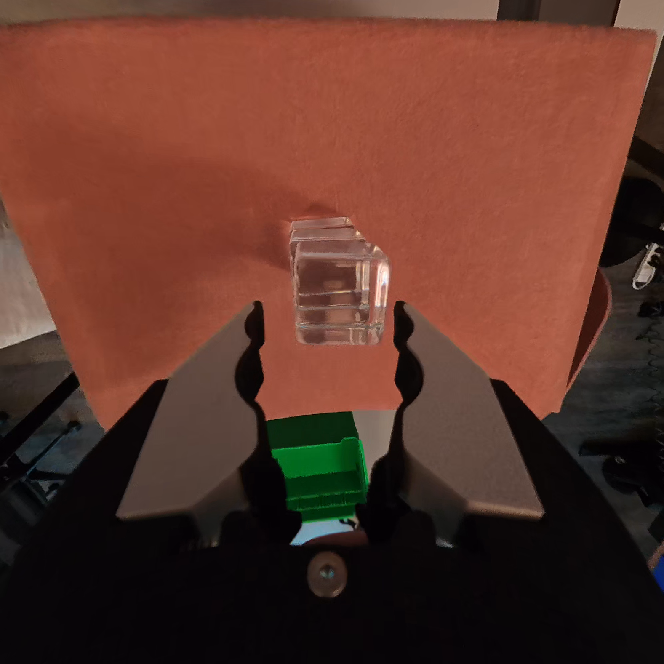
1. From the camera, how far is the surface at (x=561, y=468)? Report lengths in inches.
2.7
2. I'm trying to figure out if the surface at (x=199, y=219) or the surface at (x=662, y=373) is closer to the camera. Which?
surface at (x=199, y=219)
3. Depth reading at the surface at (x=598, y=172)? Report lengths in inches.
8.3
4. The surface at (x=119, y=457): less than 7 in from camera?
yes
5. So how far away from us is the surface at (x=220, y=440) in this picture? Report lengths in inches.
2.9
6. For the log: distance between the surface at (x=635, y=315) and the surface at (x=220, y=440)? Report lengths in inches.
91.6
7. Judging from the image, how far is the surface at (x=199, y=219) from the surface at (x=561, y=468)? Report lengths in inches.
8.8
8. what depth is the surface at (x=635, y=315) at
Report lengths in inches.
69.3
